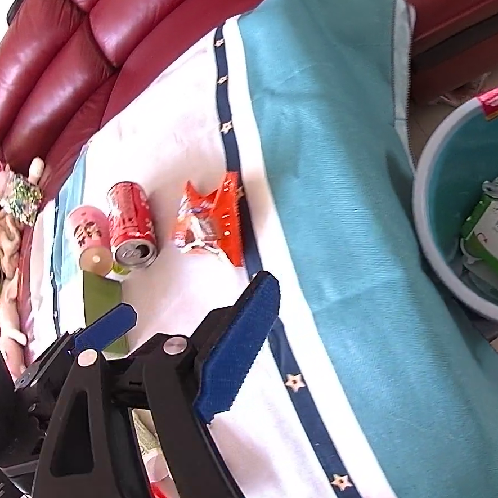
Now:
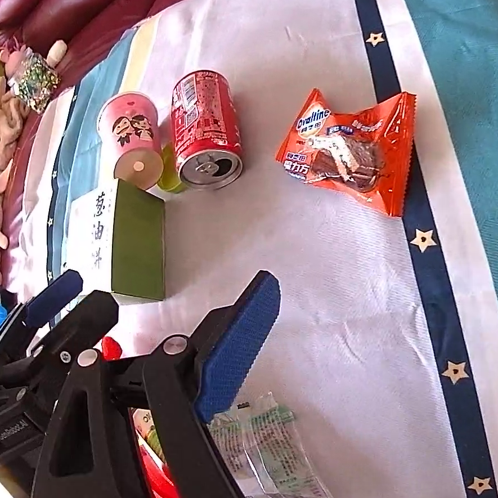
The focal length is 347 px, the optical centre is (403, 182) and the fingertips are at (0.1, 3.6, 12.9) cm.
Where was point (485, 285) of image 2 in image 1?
[305, 310]
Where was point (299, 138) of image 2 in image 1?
[179, 220]
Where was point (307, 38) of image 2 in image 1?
[187, 138]
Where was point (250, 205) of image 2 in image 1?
[165, 275]
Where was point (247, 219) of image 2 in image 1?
[164, 286]
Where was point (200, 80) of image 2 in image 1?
[119, 190]
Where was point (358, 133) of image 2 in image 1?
[204, 210]
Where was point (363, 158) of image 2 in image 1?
[206, 229]
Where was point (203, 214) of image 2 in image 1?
[142, 287]
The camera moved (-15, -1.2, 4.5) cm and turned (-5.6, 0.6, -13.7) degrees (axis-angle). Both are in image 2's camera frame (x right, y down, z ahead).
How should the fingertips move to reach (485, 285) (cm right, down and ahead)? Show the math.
In image 1: (305, 310)
Lens distortion: too large to triangulate
Depth ≈ 20.8 cm
Right of the camera ≈ 5.2 cm
Down from the camera ≈ 6.5 cm
Offset = (right, down, depth) - fingertips = (5.2, 6.5, 20.8) - (0.1, 3.6, 12.9) = (5.1, 2.9, 7.9) cm
Between the fingers? no
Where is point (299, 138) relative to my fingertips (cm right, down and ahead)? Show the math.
In image 1: (179, 220)
Lens distortion: too large to triangulate
Depth ≈ 24.4 cm
Right of the camera ≈ -7.5 cm
Down from the camera ≈ -3.2 cm
Offset = (right, down, depth) - fingertips = (-7.5, -3.2, 24.4) - (0.1, 3.6, 12.9) = (-7.6, -6.8, 11.5) cm
Between the fingers? no
